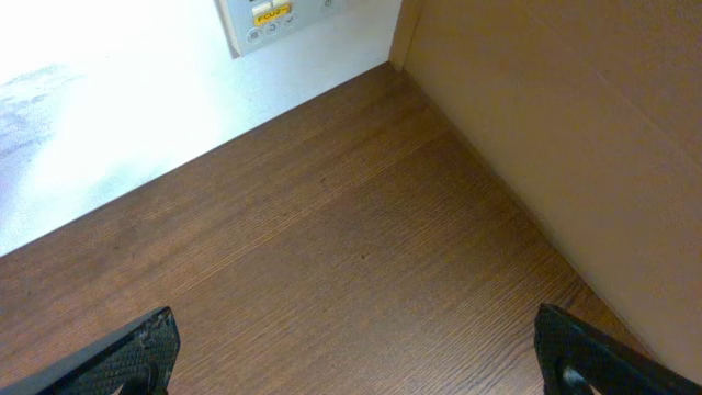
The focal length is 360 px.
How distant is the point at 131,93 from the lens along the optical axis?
33.1 centimetres

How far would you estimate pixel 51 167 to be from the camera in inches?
13.48

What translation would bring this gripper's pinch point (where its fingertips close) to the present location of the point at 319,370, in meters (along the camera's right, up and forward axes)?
(-0.029, -0.149, 0.279)

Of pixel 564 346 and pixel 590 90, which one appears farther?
pixel 590 90

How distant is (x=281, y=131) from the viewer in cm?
48.5

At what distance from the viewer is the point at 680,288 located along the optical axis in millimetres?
356

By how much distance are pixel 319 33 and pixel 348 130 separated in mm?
132

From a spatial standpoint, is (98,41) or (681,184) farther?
(681,184)

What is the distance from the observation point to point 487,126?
1.530ft

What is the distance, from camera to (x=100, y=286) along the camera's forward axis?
1.283 ft

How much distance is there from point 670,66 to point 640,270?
221 millimetres

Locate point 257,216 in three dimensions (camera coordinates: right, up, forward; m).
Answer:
(-0.111, -0.025, 0.436)

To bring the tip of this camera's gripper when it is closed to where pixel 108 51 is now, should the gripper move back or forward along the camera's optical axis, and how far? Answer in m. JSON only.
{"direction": "forward", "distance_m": 0.191}

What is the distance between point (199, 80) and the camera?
0.365m

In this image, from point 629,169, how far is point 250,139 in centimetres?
42.8

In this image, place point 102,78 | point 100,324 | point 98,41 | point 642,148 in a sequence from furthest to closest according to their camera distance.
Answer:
point 100,324, point 642,148, point 102,78, point 98,41

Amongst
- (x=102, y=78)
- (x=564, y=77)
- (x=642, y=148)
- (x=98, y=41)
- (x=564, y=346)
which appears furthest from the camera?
(x=564, y=77)

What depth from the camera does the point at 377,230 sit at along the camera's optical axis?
0.439 metres

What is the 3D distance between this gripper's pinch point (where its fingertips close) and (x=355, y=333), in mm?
318

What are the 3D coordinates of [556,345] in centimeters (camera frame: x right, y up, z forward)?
(5.0, -3.6, 8.5)

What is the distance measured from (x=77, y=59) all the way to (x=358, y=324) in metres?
0.356

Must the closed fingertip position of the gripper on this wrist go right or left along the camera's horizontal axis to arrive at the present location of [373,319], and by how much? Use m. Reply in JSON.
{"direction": "right", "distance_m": 0.029}

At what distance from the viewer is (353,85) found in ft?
1.726

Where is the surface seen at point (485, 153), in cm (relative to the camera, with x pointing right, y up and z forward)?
(19.0, 5.9, 49.1)

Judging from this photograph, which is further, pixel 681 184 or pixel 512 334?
pixel 512 334

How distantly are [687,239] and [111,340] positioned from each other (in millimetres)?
447

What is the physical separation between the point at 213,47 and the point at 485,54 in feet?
0.992
